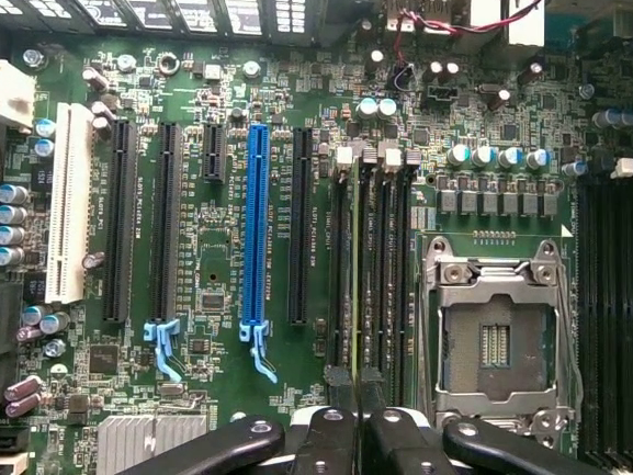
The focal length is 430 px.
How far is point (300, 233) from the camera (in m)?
0.20
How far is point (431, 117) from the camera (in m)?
0.22
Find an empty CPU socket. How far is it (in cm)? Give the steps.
Location: (493, 332)
Endpoints: (493, 400), (498, 295)
Span in pixels = √((498 - 493)² + (400 - 295)²) = 105 px
Physical span ≈ 5.1 cm
Distance from the camera = focal length × physical span / span in pixels = 430 × 5.1 / 105 = 20.9 cm
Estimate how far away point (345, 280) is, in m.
0.20
